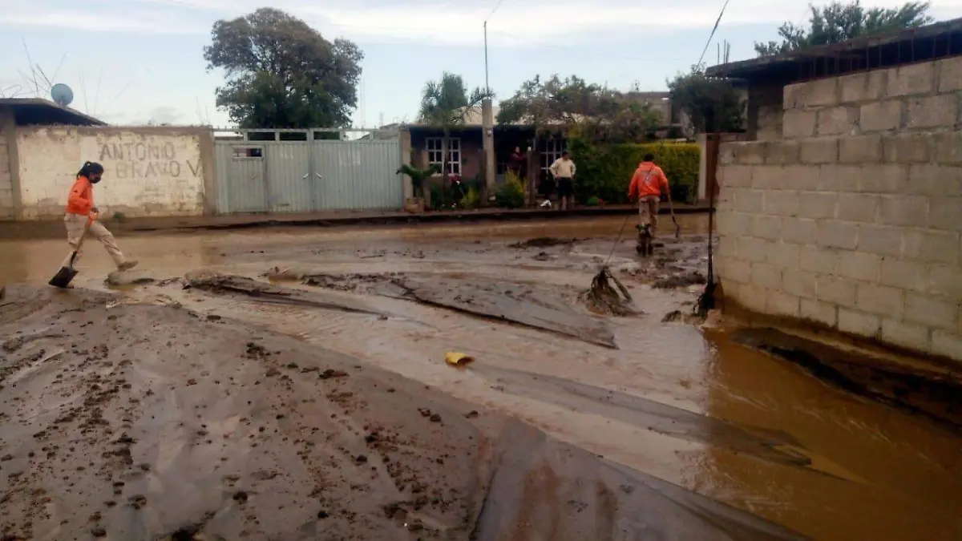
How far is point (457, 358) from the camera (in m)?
6.64
